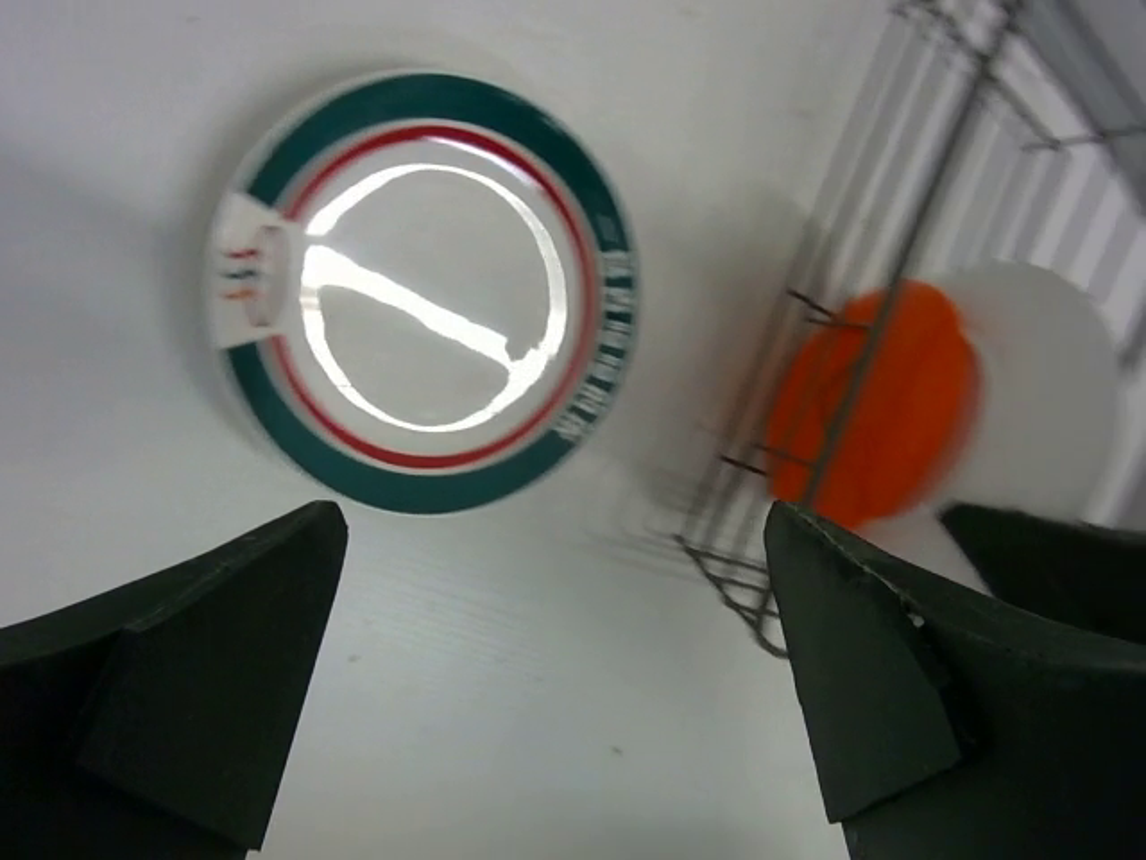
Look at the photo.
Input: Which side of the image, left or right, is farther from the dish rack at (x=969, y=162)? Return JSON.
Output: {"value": "left"}
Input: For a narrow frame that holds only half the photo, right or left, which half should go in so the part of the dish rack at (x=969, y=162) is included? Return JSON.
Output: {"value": "right"}
